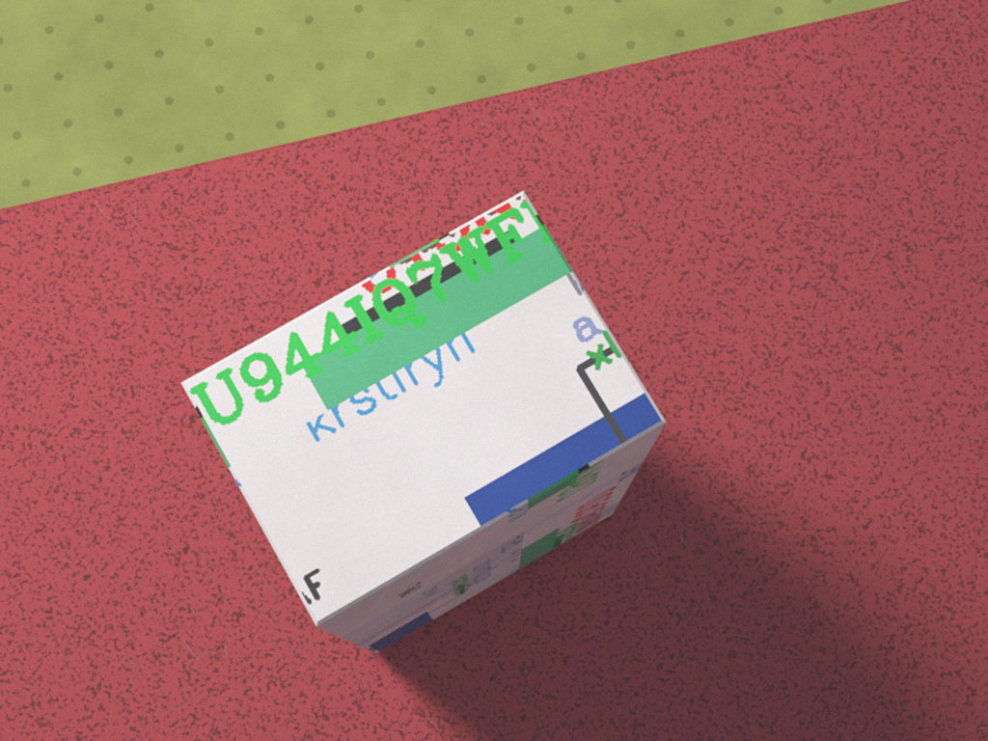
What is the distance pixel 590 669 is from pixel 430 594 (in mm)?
108

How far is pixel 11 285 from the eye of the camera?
1.853ft

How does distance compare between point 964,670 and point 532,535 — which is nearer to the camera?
point 532,535

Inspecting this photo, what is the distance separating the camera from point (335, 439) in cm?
37.1

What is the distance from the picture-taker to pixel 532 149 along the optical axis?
0.575m

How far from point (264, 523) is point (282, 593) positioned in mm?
181

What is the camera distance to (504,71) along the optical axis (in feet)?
4.158

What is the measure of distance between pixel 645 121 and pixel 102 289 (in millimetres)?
201

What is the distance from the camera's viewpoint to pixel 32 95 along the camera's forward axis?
49.78 inches

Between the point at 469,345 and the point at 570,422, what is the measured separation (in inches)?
1.16

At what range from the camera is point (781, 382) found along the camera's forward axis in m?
0.557

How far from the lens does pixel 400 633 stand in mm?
517

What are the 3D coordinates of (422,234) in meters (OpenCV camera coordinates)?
(-0.025, -0.048, 0.568)

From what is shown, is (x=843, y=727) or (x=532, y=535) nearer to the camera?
(x=532, y=535)

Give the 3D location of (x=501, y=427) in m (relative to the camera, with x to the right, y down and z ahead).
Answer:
(0.002, 0.013, 0.371)

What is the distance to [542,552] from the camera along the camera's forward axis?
0.532m

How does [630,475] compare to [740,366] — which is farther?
[740,366]
